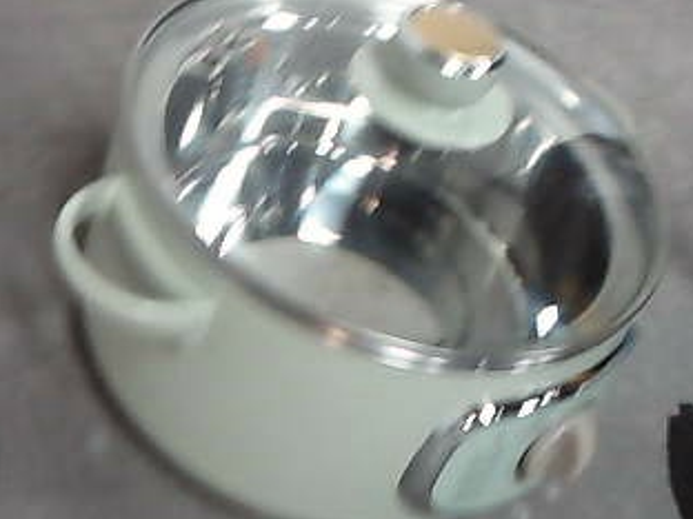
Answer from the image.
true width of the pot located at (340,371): 21.3 centimeters
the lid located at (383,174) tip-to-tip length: 23.0 centimeters
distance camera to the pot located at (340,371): 35.5 centimeters
